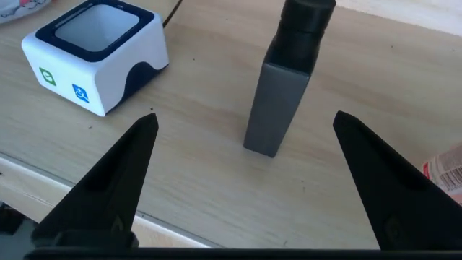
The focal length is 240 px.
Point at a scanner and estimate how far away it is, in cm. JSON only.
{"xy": [94, 57], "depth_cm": 20.5}
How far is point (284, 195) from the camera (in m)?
0.204
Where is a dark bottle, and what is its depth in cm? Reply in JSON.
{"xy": [278, 108], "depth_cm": 16.9}
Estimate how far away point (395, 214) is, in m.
0.077
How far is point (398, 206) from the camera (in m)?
0.075
